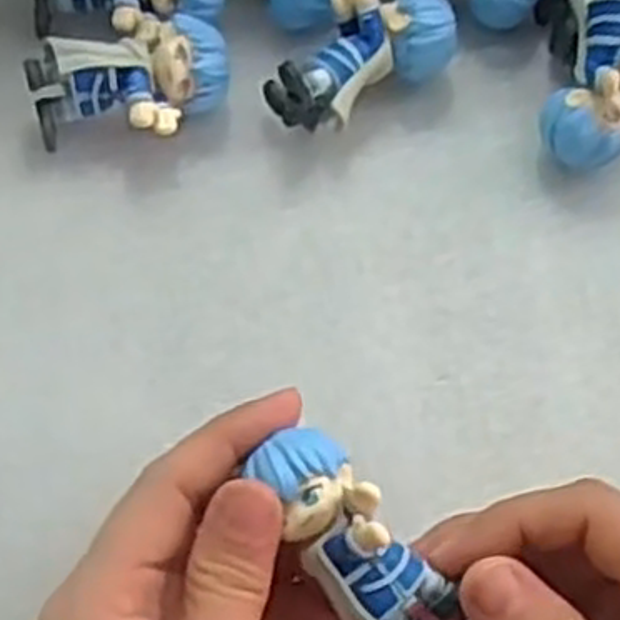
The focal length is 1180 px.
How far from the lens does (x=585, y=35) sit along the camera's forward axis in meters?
0.378

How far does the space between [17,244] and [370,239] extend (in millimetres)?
110

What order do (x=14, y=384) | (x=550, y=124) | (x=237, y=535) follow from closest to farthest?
(x=237, y=535) < (x=14, y=384) < (x=550, y=124)

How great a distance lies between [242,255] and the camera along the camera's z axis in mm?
371

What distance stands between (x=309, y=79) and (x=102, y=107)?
6.5 centimetres

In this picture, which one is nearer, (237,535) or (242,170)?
(237,535)

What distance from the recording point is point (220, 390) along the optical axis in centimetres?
34.8

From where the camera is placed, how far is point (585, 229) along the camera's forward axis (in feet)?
1.259

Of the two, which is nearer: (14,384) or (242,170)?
(14,384)

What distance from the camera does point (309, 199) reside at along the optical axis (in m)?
0.382

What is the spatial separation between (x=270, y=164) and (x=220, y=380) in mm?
79

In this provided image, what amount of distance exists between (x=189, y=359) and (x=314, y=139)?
8.8cm

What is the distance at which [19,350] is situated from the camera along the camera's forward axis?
0.348m

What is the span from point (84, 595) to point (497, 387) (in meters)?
0.150

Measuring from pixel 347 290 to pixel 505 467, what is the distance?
72 millimetres

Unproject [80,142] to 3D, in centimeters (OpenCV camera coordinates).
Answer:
(-7.4, -5.3, 38.4)

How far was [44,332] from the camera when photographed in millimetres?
353

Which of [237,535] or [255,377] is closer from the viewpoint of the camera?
[237,535]

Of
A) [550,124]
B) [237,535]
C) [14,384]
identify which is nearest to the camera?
[237,535]

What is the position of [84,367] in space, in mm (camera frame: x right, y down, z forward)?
(-67, 17, 347)

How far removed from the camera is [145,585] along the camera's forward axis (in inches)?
10.45

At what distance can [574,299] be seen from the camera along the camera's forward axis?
372 mm

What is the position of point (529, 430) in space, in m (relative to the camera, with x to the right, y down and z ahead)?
(0.065, 0.036, 0.351)
